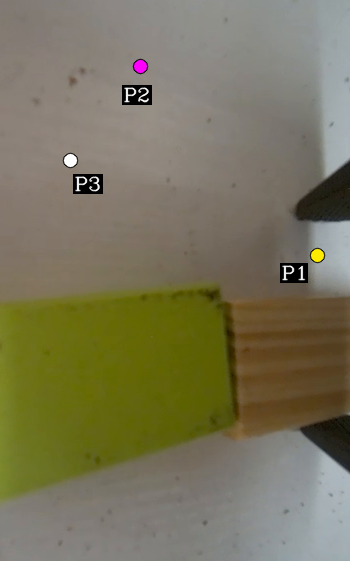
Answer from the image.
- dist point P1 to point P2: 2.7 inches
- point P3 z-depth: 2.9 inches
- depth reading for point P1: 4.3 inches
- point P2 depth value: 3.3 inches
